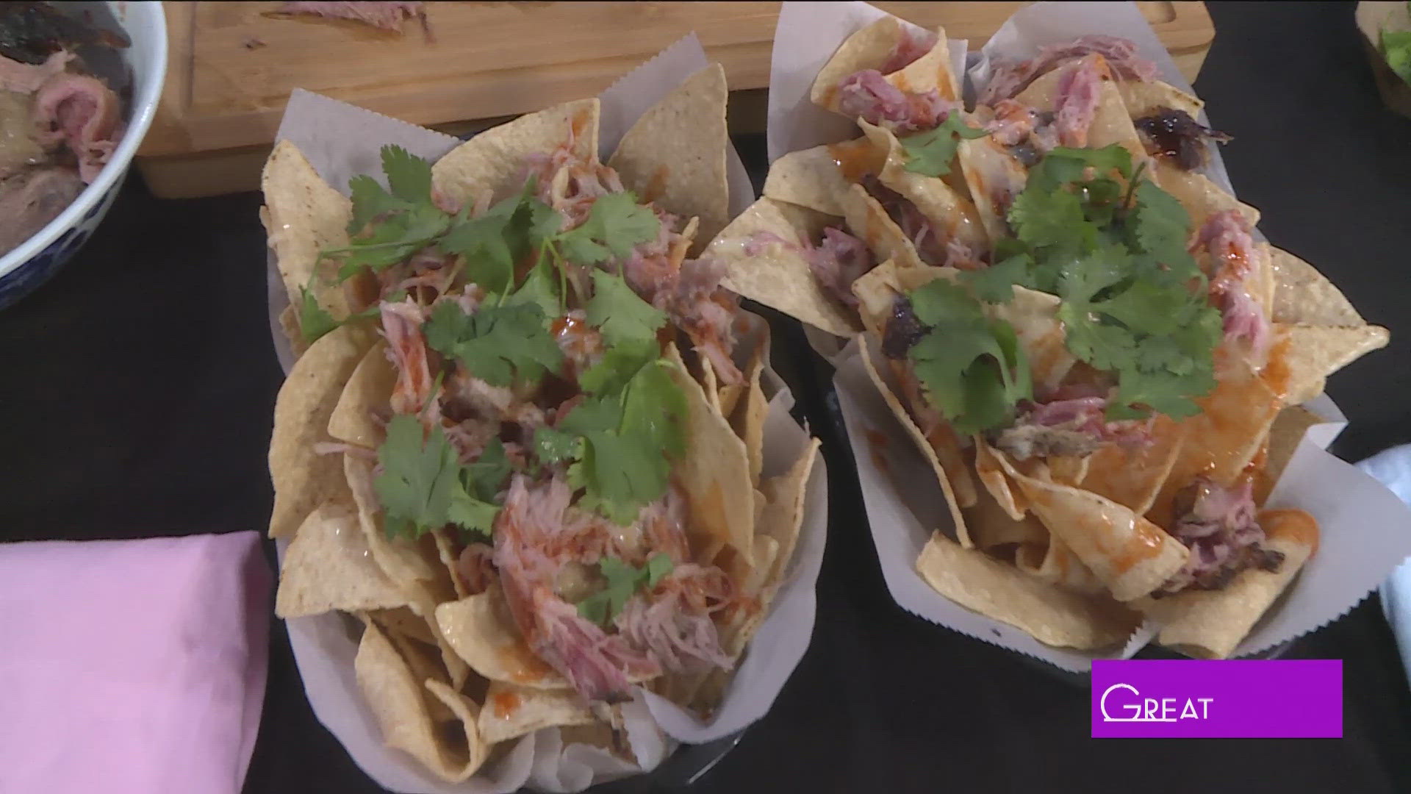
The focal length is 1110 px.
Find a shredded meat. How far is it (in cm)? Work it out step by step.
Location: (1061, 54)
Endpoints: (989, 79), (1154, 64)
Apparent size = √((1154 - 989)² + (79 - 64)²) = 166 px
True size ≈ 6.4 cm
Distance = focal length × true size / apparent size = 1110 × 6.4 / 166 = 42.8 cm
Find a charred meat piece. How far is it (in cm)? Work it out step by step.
Location: (1177, 137)
Endpoints: (1136, 123), (1228, 142)
Apparent size = √((1228 - 1136)² + (142 - 123)²) = 94 px
True size ≈ 3.4 cm
Distance = focal length × true size / apparent size = 1110 × 3.4 / 94 = 40.1 cm
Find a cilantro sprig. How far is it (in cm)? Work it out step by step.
Location: (1118, 276)
Endpoints: (1047, 154), (1194, 412)
Apparent size = √((1194 - 1047)² + (412 - 154)²) = 297 px
True size ≈ 9.5 cm
Distance = focal length × true size / apparent size = 1110 × 9.5 / 297 = 35.5 cm
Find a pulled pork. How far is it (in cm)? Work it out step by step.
Location: (1218, 537)
Endpoints: (1201, 589), (1234, 487)
Apparent size = √((1234 - 1201)² + (589 - 487)²) = 107 px
True size ≈ 3.3 cm
Distance = focal length × true size / apparent size = 1110 × 3.3 / 107 = 34.2 cm
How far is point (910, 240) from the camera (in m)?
0.388
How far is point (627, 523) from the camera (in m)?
0.333
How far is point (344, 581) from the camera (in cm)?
32.3
